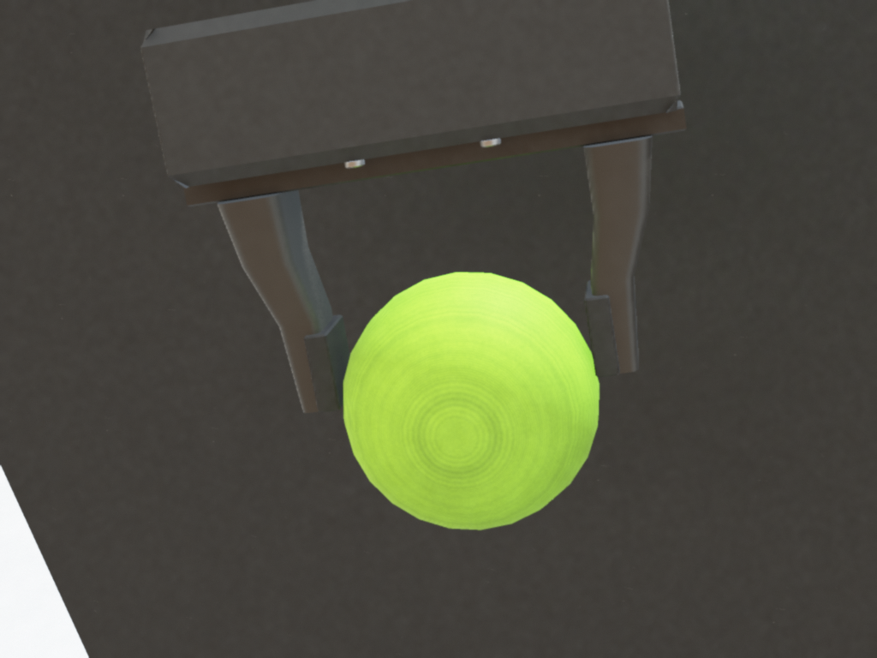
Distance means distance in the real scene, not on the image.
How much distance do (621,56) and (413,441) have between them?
0.104m

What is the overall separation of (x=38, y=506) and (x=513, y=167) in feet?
1.205

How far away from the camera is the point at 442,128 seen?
1.128ft

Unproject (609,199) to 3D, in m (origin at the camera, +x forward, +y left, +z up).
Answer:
(0.351, -0.042, 0.032)

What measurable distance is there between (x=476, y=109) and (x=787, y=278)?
0.177 metres

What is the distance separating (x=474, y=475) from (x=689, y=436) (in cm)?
20.2

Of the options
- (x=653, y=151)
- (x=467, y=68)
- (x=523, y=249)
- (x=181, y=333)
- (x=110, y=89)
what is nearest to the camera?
(x=467, y=68)

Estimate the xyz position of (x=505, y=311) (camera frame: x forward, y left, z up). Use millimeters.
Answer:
(353, -16, 4)

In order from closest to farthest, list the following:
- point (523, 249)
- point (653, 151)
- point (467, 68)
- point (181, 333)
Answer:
point (467, 68) < point (653, 151) < point (523, 249) < point (181, 333)

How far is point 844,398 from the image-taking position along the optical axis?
494 millimetres

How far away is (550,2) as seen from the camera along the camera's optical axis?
0.333m

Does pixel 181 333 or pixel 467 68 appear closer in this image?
pixel 467 68

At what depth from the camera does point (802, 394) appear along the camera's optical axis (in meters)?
0.501

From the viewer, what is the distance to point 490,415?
345 mm

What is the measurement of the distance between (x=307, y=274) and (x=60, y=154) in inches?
10.17

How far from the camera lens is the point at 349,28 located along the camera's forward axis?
341mm

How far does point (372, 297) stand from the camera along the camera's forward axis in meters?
0.563

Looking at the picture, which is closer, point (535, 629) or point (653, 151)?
point (653, 151)

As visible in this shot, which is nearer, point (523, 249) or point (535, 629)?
point (523, 249)

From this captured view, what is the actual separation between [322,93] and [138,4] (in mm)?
217

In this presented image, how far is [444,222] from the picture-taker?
0.528 m

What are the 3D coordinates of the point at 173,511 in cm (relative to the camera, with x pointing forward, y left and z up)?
(69.5, 12.8, -8.8)

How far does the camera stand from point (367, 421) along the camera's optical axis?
1.168 feet
